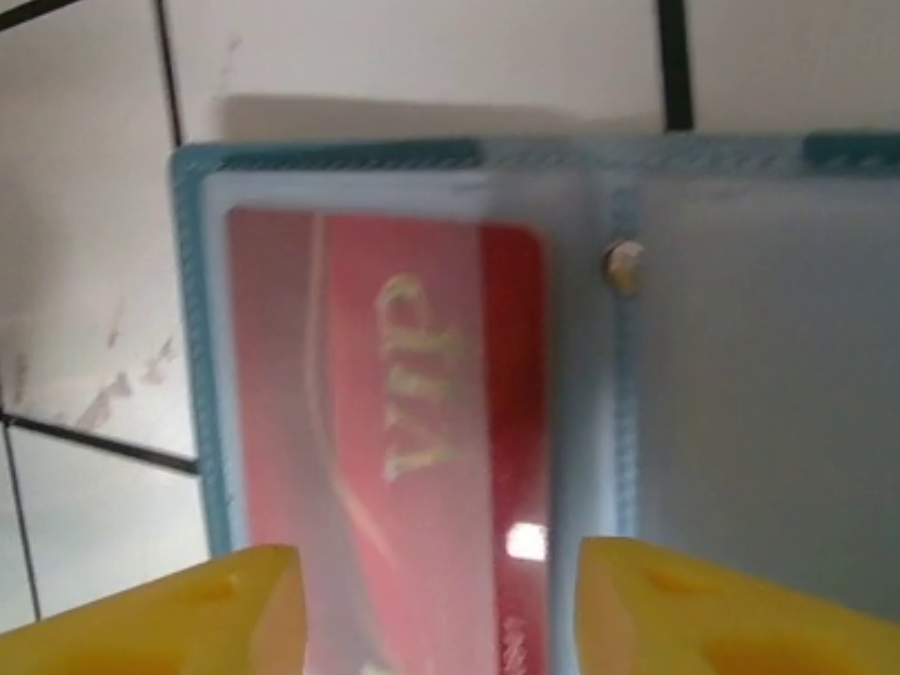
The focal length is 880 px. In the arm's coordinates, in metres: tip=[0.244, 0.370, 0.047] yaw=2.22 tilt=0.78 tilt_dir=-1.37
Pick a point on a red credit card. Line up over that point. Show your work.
Red credit card: pixel (388, 335)
Going straight down, the gripper lands at: (550, 519)
Offset right in the image ≈ -0.025 m
Offset up in the image ≈ 0.020 m
Image right, in the arm's axes = (cos(yaw), sin(yaw)) = (cos(2.22), sin(2.22)) = (-0.605, 0.797)
Image up, in the arm's axes = (-sin(yaw), cos(yaw)) = (-0.797, -0.605)
Move = offset right * image right + offset up * image up = -0.025 * (-0.605, 0.797) + 0.020 * (-0.797, -0.605) = (-0.001, -0.032) m
Target = tip + move = (0.244, 0.370) + (-0.001, -0.032) = (0.243, 0.338) m
Distance to move = sqrt((-0.001)^2 + (-0.032)^2) = 0.032 m
Lined up before moving (within 0.02 m)? 0.032 >= 0.02, so no
